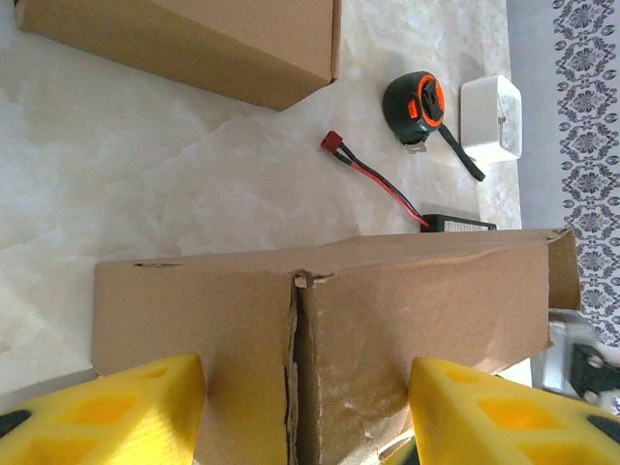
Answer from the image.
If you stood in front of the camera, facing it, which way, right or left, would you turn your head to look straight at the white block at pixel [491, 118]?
Left
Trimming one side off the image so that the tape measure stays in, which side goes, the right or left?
Left
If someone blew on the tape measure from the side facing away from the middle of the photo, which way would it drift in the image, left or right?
Left
